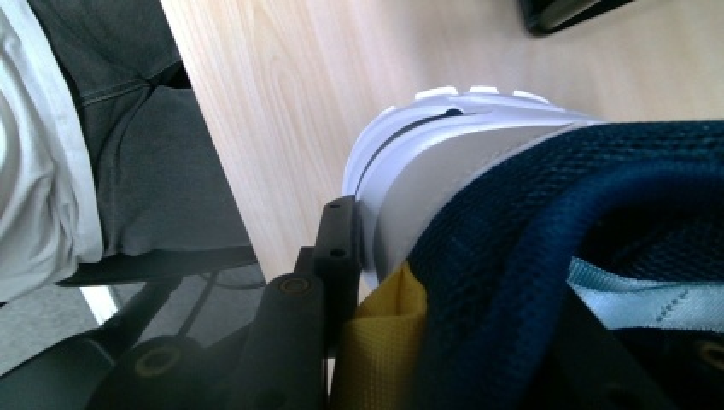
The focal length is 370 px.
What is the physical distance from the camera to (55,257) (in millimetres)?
392

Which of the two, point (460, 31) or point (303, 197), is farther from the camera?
point (303, 197)

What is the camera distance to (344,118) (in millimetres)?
289

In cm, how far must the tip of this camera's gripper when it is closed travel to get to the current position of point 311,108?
20.0

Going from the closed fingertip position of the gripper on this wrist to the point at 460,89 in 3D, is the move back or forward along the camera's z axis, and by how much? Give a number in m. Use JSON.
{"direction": "forward", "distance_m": 0.164}

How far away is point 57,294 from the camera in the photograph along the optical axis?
1.090 metres

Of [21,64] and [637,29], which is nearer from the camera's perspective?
[637,29]

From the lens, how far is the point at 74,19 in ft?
1.203

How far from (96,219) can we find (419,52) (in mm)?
380

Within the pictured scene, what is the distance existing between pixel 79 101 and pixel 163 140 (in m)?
0.085

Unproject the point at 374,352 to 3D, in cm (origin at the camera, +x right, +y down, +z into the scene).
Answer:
(0.2, 2.6, 6.4)

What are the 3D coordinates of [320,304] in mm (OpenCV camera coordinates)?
(-8, 19, 70)

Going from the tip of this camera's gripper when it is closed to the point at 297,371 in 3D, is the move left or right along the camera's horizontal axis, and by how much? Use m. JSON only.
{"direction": "left", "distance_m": 0.018}

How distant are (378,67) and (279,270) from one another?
185mm

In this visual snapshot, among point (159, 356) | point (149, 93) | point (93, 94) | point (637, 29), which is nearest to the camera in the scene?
point (159, 356)

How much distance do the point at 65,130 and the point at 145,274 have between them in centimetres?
21.9

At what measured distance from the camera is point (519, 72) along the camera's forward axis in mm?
270

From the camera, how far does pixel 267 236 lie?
0.313 m

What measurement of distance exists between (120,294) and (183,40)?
1076 millimetres

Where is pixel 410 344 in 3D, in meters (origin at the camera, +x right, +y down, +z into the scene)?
(0.009, 0.025, 0.065)

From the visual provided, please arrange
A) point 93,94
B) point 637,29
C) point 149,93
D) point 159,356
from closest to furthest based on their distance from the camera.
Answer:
point 159,356, point 637,29, point 93,94, point 149,93

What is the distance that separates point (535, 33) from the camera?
0.849ft

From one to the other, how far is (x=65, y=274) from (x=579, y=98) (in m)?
0.542

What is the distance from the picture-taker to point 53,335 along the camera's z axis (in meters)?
1.121

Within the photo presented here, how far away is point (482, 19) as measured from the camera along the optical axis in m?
0.264

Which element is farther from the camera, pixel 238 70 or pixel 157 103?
pixel 157 103

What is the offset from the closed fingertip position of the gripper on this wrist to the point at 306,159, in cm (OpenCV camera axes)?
(-5.3, -4.2, 18.4)
